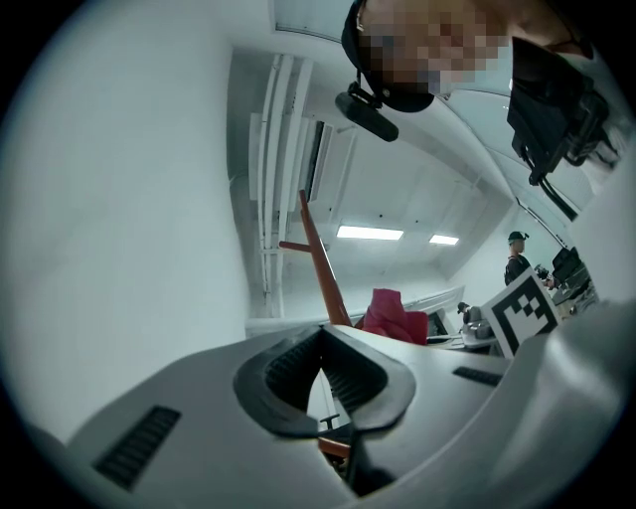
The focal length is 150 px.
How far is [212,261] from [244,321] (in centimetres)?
117.1

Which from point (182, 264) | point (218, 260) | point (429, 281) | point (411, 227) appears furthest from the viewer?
point (429, 281)

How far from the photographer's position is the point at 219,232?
97.0 centimetres

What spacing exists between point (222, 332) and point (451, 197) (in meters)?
4.281

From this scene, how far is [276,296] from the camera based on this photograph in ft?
6.968

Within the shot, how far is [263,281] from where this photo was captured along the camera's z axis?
2112mm

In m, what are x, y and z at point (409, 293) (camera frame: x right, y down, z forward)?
(2.087, 0.892, 3.016)

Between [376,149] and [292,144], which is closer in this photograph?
[292,144]

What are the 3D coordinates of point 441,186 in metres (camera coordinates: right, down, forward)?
(2.393, -1.308, 2.256)

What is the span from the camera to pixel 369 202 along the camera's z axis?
2304 millimetres

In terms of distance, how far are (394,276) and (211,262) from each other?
3.501m

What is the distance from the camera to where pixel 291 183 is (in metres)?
1.365

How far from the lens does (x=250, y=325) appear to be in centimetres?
169.9

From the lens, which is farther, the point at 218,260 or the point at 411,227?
the point at 411,227

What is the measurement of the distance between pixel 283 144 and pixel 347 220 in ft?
5.299

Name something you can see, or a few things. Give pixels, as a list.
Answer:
- pole (322, 274)
- cloth (394, 317)

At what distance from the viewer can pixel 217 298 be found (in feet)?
3.018

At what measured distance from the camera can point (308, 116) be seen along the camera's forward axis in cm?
131.6
